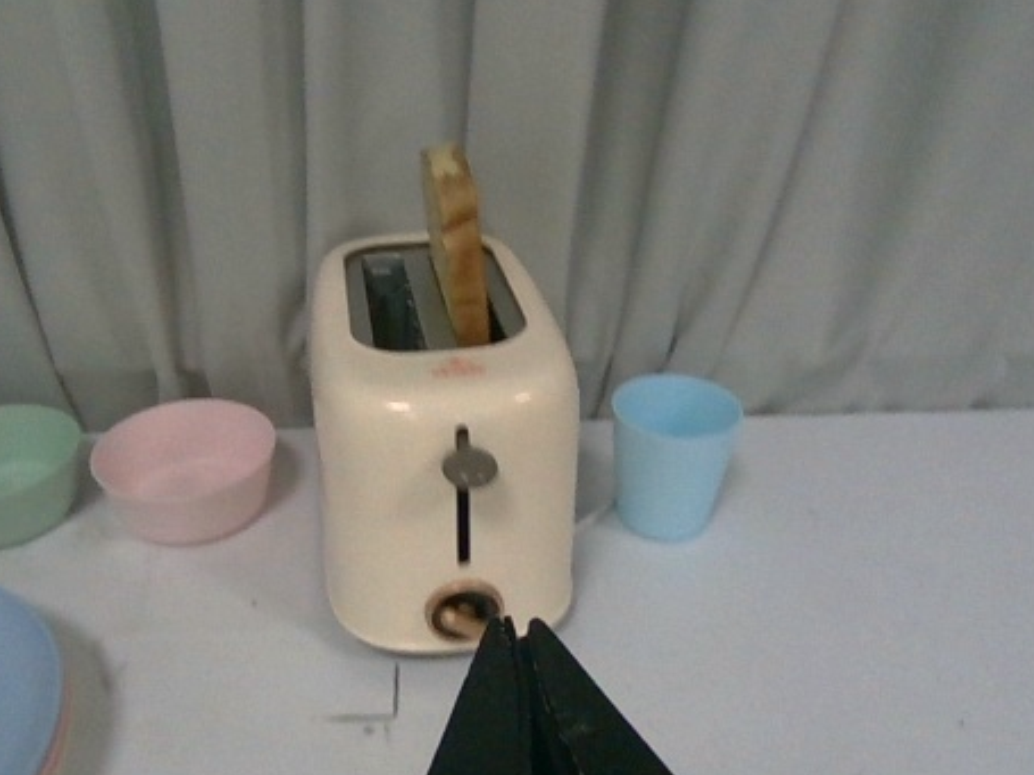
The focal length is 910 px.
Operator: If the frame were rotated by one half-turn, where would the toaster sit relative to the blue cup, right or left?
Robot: Right.
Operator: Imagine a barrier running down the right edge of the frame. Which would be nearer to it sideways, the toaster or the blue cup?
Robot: The blue cup.
